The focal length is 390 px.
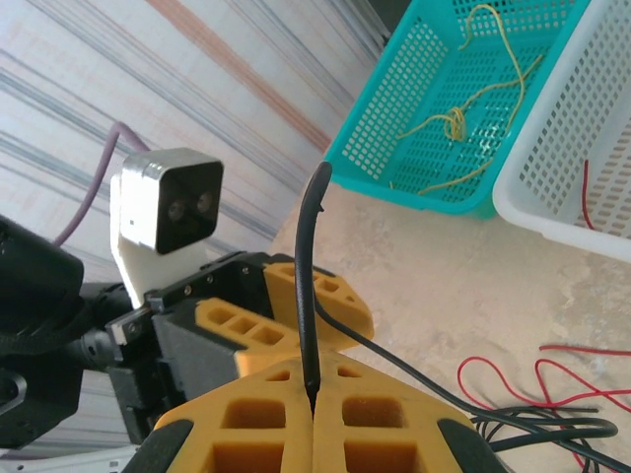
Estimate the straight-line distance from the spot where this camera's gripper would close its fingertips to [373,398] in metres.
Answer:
0.024

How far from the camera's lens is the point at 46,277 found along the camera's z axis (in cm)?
19.7

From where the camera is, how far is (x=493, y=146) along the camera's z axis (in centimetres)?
51.7

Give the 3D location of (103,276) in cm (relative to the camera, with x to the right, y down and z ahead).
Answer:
(-36.0, 7.2, 66.1)

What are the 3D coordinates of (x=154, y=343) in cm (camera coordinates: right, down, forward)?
(-7.3, 5.1, 17.9)

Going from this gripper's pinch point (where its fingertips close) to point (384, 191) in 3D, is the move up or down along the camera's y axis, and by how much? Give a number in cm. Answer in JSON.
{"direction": "up", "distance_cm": 8.6}

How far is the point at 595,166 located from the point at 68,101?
68.8 cm

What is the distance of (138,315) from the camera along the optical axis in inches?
6.84

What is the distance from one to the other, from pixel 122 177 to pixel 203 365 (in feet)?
0.290

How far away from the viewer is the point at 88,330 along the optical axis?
8.49 inches

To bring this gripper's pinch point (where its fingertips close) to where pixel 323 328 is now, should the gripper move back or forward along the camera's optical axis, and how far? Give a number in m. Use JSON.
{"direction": "forward", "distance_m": 0.095}

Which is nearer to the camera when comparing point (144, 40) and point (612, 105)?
point (612, 105)

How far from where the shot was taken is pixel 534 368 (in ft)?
1.272

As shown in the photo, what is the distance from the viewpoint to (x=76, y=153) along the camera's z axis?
58.4 centimetres

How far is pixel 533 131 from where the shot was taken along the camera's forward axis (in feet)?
1.253

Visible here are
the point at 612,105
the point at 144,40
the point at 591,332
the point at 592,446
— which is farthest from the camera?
the point at 144,40

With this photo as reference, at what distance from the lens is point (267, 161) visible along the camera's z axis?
77.9 centimetres

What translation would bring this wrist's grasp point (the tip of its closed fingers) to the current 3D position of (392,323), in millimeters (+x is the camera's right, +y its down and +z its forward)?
(105, 85, 421)

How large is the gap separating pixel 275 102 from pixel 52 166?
39.2cm

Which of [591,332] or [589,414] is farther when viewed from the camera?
[591,332]

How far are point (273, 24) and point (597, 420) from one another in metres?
0.728

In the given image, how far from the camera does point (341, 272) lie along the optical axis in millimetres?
611

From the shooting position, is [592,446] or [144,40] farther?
[144,40]

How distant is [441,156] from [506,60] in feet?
0.548

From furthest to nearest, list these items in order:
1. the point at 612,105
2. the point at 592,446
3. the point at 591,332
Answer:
the point at 612,105 → the point at 591,332 → the point at 592,446

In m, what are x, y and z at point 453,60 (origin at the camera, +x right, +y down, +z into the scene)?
(0.229, -0.284, 0.631)

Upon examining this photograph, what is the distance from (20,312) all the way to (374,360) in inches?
16.17
